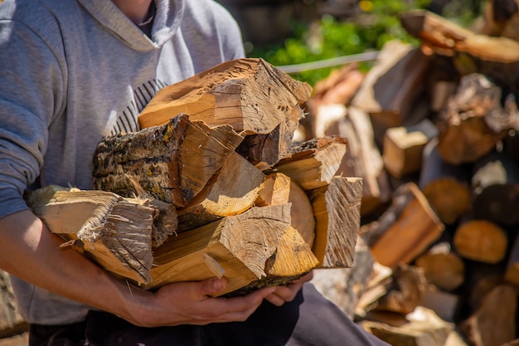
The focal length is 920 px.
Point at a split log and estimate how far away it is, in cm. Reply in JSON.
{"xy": [238, 104], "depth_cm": 119.9}
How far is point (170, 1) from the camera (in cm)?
142.5
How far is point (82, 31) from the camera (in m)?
1.308
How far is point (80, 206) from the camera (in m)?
1.204
